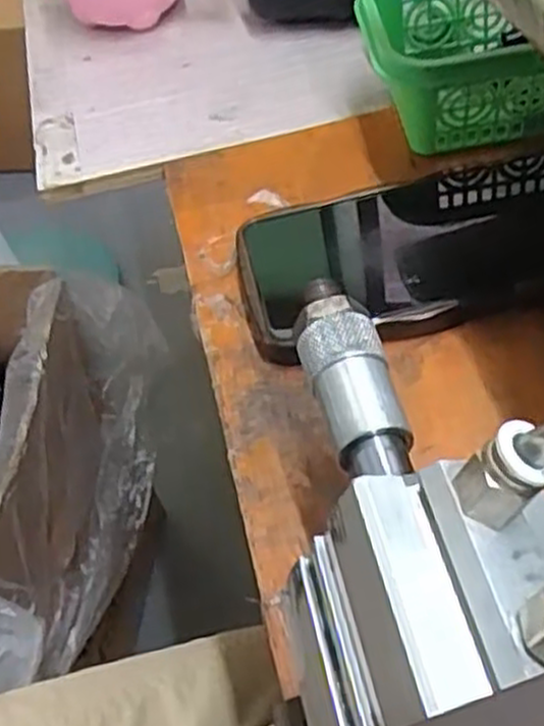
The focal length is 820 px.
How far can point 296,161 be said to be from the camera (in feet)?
1.313

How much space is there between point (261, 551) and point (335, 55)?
292 mm

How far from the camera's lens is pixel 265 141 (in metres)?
0.412

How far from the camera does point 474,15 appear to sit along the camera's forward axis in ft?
1.323

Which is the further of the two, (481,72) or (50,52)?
(50,52)

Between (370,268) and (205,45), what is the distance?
0.580ft

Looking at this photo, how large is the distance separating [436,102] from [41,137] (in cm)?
21.3

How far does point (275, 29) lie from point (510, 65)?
18.3cm

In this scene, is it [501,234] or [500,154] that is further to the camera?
[501,234]

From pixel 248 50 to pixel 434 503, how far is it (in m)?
0.361

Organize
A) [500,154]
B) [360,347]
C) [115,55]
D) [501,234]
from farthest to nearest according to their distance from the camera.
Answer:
[115,55], [501,234], [500,154], [360,347]

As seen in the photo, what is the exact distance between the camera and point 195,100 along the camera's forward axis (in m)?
0.443

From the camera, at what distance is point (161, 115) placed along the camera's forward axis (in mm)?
440

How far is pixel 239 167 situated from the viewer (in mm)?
404

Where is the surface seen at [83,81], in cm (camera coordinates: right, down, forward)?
(-10.8, -16.2, 47.0)

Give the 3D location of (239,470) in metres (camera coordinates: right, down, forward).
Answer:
(-0.011, 0.038, 0.293)

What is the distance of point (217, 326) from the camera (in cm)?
34.0

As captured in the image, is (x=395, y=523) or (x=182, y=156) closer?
(x=395, y=523)

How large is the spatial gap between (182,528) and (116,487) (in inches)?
14.92

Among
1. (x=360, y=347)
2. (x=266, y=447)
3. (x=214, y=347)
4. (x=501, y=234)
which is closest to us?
(x=360, y=347)

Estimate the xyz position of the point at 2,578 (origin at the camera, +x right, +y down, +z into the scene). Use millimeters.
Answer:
(-197, 158, 611)

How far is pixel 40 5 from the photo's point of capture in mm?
532

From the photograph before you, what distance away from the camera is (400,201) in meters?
0.390
